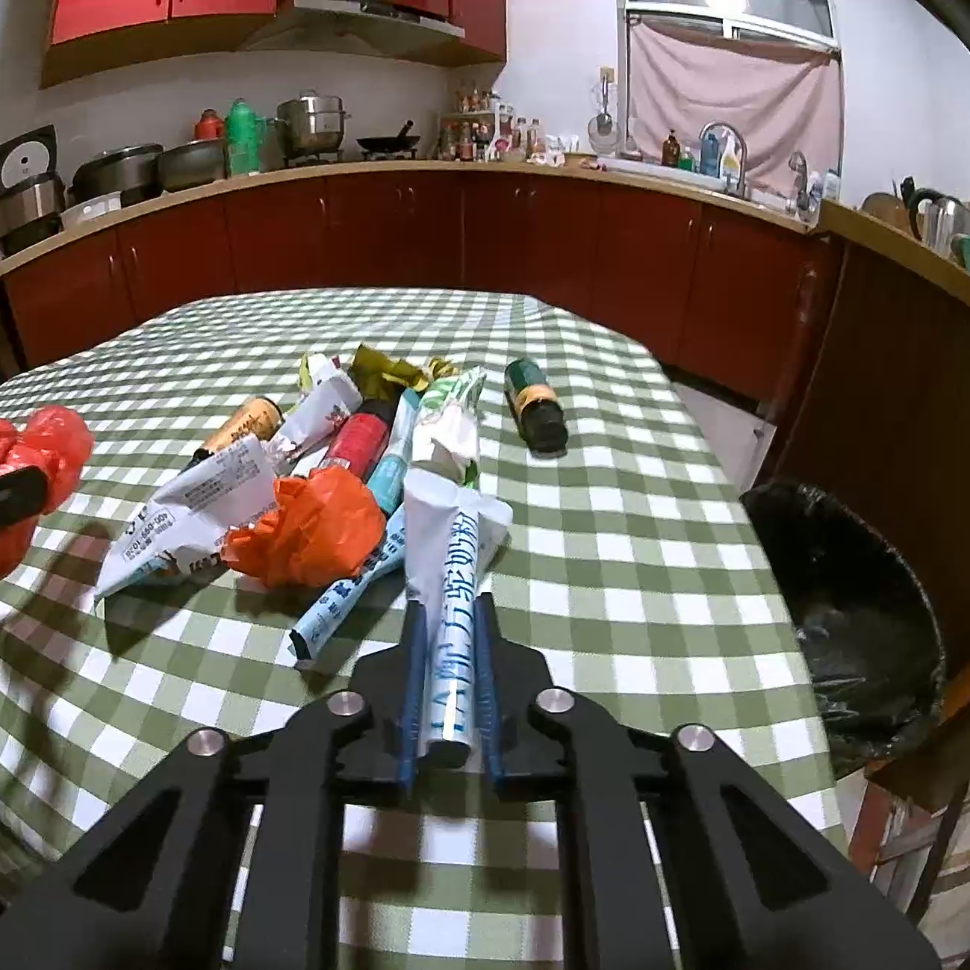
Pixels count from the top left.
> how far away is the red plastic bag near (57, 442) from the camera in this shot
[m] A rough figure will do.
approximately 0.14 metres
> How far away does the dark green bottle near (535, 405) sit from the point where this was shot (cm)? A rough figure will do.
approximately 23 centimetres
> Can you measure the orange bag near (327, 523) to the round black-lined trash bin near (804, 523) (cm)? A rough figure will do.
approximately 36 centimetres
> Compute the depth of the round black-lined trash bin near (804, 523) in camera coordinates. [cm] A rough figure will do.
approximately 29 centimetres
